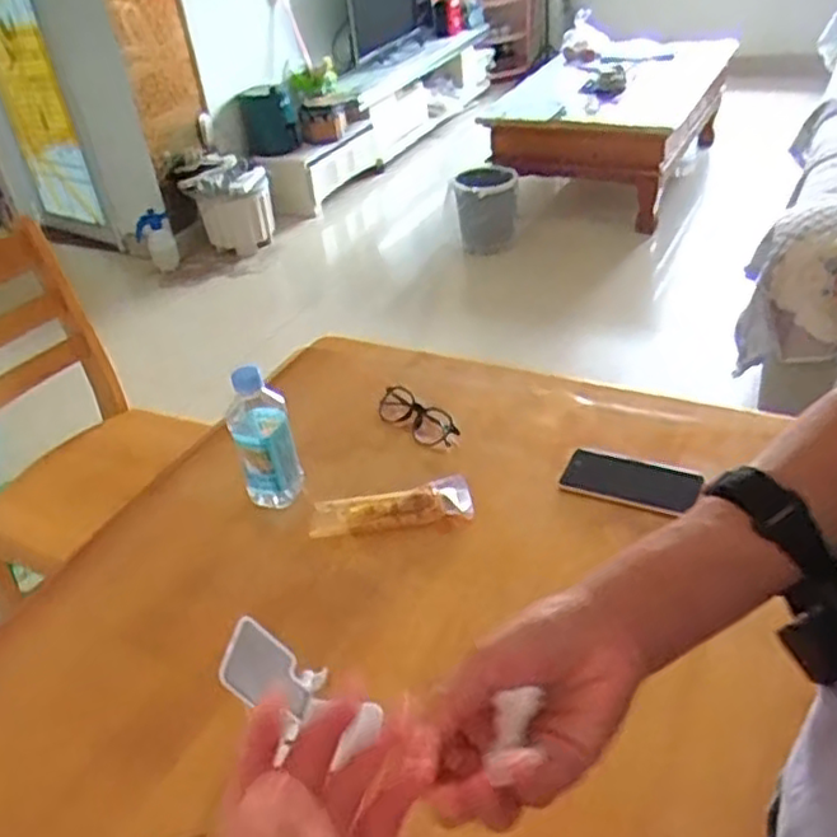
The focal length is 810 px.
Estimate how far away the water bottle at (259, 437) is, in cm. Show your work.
Opposite edges: (244, 365), (280, 509)
True size across the view ≈ 17.2 cm
Size in pixels = √((280 − 244)² + (509 − 365)²) = 148 px
Distance from the camera = focal length × true size ÷ size in pixels = 810 × 17.2 ÷ 148 = 94.1 cm
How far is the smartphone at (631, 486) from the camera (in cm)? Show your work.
Opposite edges: (565, 466), (697, 496)
True size across the view ≈ 15.9 cm
Size in pixels = √((697 − 565)² + (496 − 466)²) = 135 px
Distance from the camera = focal length × true size ÷ size in pixels = 810 × 15.9 ÷ 135 = 95.4 cm
